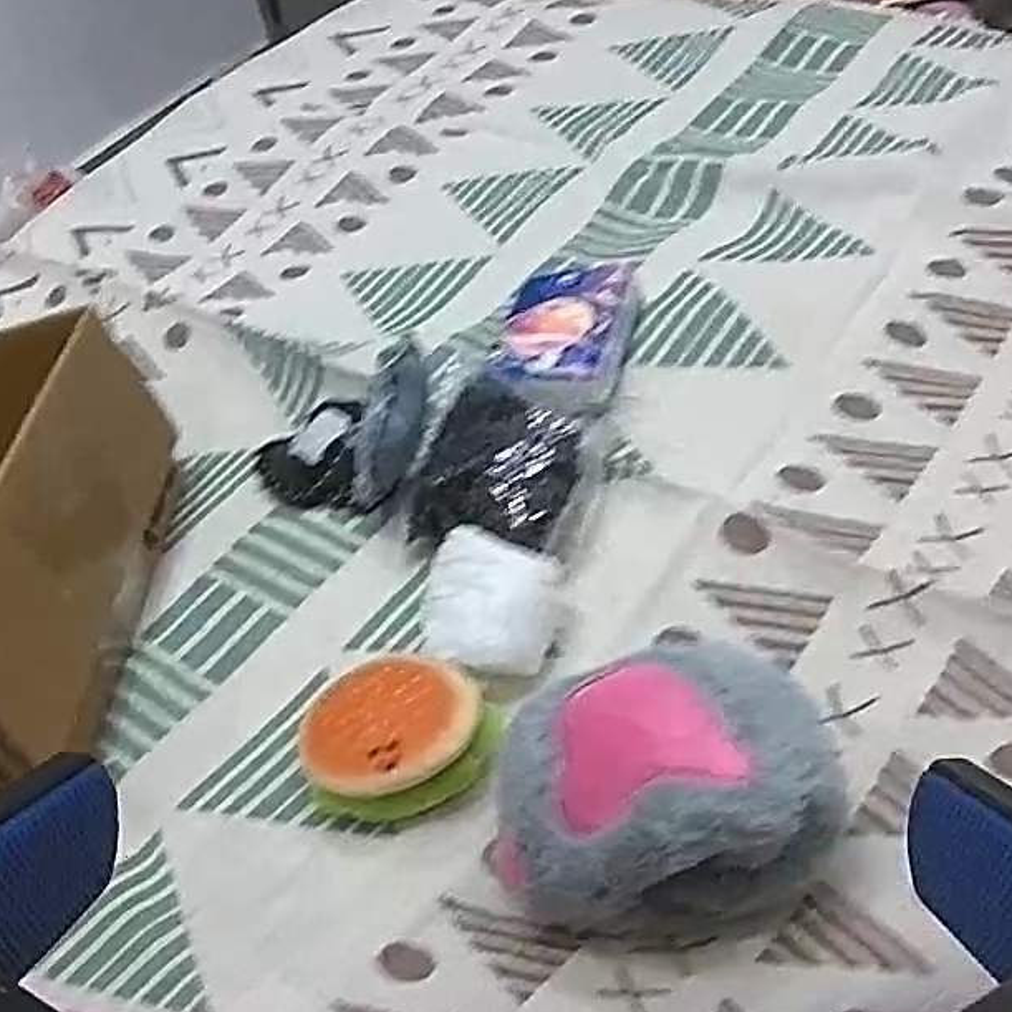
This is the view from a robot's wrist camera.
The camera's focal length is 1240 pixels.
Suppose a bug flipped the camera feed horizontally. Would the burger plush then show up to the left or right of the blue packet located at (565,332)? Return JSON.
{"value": "right"}
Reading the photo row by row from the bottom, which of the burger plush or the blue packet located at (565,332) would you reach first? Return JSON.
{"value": "the burger plush"}
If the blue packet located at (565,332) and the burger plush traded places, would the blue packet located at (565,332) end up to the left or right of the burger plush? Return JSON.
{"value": "left"}
